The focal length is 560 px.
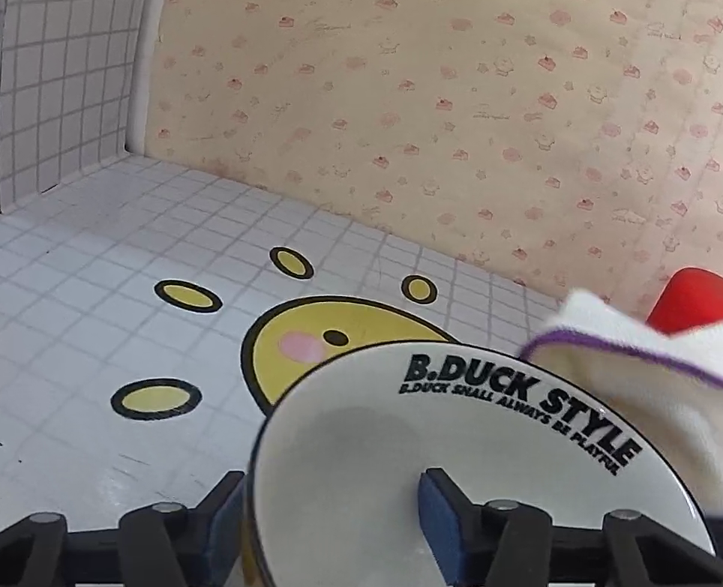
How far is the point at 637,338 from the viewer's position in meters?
0.148

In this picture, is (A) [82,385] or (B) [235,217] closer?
(A) [82,385]

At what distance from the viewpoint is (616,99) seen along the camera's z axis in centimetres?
30.5

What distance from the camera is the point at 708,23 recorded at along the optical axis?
26.3cm

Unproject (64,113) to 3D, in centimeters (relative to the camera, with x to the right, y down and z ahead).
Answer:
(-18.3, -11.7, 30.1)

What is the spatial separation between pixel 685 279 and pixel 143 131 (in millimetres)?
376

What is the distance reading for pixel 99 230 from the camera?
28.3 cm

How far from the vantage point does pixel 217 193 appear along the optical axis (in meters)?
0.363

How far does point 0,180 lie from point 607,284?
0.392 m

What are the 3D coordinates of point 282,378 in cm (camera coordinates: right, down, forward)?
(-3.2, 3.4, 22.4)

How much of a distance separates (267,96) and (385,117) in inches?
3.19

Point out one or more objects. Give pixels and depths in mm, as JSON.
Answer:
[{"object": "tiled partition", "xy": [55, 70], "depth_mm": 277}, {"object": "white gridded tabletop", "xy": [39, 340], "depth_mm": 197}]

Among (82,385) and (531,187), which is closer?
(82,385)

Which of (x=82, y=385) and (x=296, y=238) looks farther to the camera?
(x=296, y=238)

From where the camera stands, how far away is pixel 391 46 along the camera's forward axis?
325mm

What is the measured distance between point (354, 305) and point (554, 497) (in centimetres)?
16.0

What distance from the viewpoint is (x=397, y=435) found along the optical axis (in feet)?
0.495

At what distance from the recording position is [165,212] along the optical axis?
319mm
